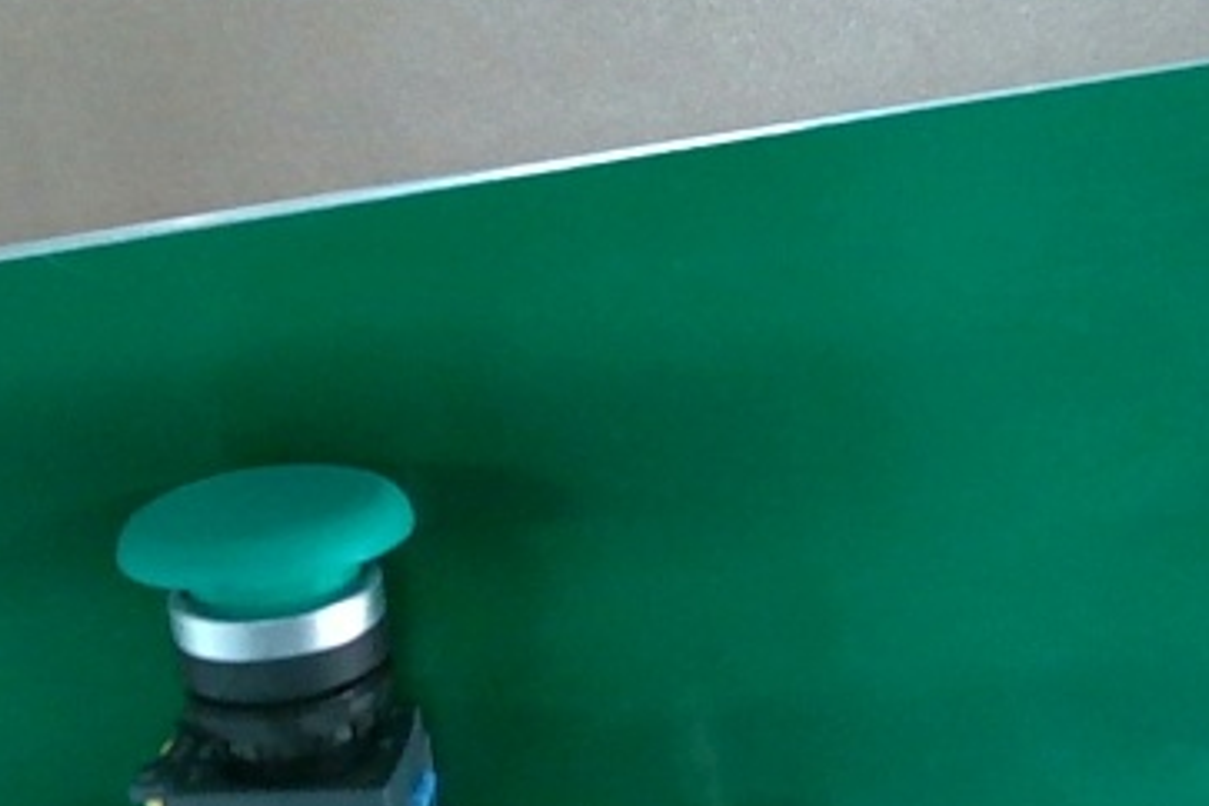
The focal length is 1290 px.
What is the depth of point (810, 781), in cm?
20.4
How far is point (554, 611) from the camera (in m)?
0.20
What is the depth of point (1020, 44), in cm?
24.6
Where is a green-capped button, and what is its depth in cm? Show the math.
Position in the image: (268, 541)
Endpoints: (118, 564), (414, 518)
Size in the image = sqrt((414 - 118)**2 + (564 - 518)**2) = 300 px
Real size ~ 4.1 cm
Depth = focal length * real size / size in the image = 1290 * 4.1 / 300 = 17.6 cm
